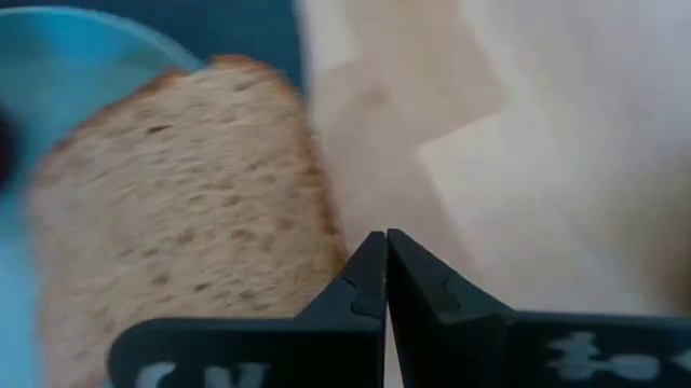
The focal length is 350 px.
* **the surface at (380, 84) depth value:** 15 cm
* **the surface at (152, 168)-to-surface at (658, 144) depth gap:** 3 cm
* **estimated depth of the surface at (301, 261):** 11 cm
